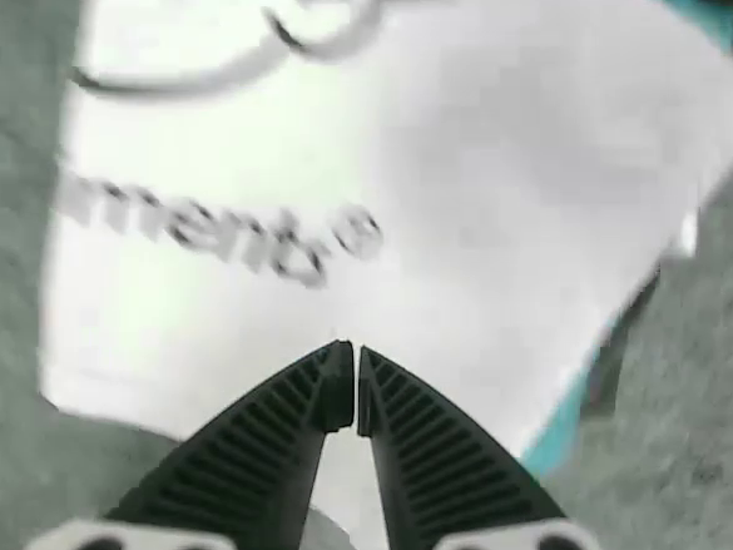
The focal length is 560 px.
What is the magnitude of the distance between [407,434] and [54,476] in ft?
0.674

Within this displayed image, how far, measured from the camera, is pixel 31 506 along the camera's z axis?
0.252m

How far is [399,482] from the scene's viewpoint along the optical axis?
91 mm

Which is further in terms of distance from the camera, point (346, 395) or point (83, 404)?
point (83, 404)

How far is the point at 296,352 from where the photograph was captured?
166 mm

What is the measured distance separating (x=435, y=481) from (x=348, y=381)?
3.7 centimetres

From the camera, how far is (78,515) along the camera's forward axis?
25.2 cm

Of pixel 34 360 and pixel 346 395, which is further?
pixel 34 360

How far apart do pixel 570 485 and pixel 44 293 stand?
0.217 meters

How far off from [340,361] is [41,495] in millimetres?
197

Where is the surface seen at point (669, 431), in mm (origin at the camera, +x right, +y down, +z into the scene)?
(120, 62, 220)

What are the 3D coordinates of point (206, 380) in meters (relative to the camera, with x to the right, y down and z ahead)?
(-0.048, 0.032, 0.173)

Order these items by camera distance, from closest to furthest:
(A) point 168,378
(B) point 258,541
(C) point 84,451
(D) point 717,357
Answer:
1. (B) point 258,541
2. (A) point 168,378
3. (D) point 717,357
4. (C) point 84,451

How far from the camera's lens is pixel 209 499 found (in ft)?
0.279

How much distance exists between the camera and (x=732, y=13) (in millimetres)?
133

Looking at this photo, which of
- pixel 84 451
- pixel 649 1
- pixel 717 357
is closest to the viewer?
pixel 649 1

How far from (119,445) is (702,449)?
9.25 inches

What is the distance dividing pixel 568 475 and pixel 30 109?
0.777ft

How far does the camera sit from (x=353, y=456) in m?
0.178

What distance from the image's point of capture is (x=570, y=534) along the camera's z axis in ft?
0.246

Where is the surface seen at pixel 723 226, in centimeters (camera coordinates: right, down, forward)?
(12.0, -1.6, 18.5)

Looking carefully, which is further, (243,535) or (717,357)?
(717,357)

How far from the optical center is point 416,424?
4.10 inches
